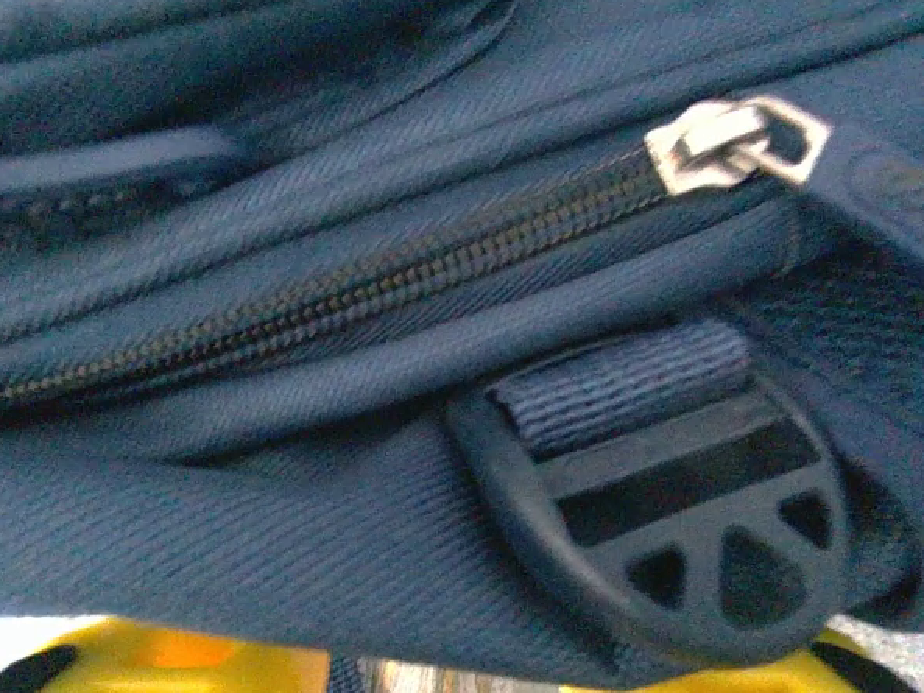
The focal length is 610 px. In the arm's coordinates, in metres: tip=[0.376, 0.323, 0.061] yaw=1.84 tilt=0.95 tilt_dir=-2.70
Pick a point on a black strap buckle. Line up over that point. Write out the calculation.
Black strap buckle: pixel (683, 516)
Going straight down, the gripper lands at: (442, 581)
Offset right in the picture ≈ 0.033 m
Offset up in the picture ≈ 0.001 m
Picture right, in the arm's axes = (cos(yaw), sin(yaw)) = (cos(1.84), sin(1.84)) = (-0.266, 0.964)
Picture up, in the arm's axes = (-sin(yaw), cos(yaw)) = (-0.964, -0.266)
Move = offset right · picture right + offset up · picture up = 0.033 · (-0.266, 0.964) + 0.001 · (-0.964, -0.266) = (-0.010, 0.032) m
Goal = tip + move = (0.376, 0.323) + (-0.010, 0.032) = (0.366, 0.355) m
Distance to move = √((-0.010)² + 0.032²) = 0.034 m
Lined up to begin with (within 0.02 m)? 0.034 ≥ 0.02, so no
